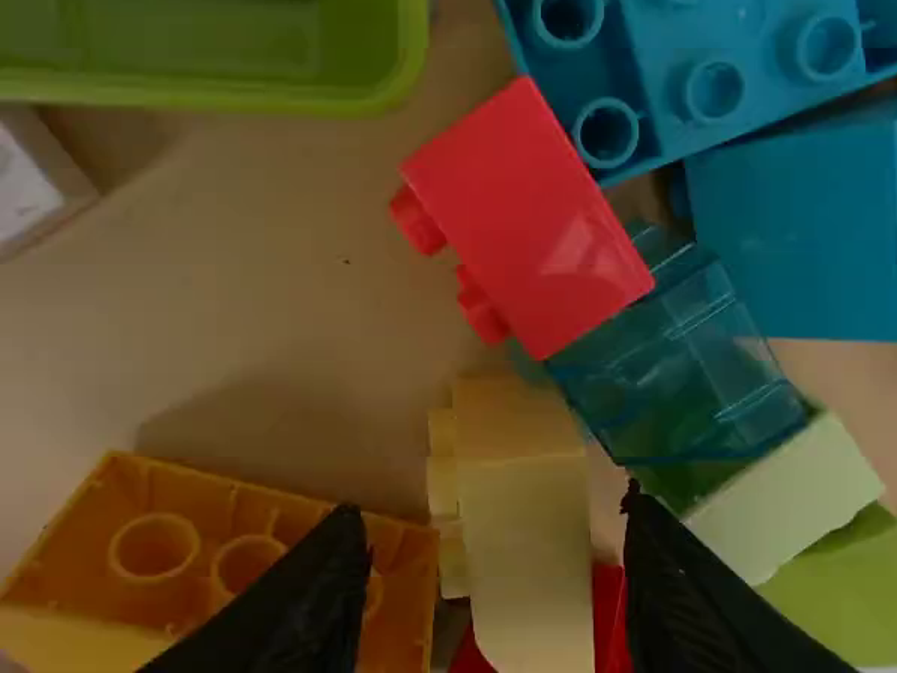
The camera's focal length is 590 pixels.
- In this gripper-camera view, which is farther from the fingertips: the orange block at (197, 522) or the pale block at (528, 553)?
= orange block
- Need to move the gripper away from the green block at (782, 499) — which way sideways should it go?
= left
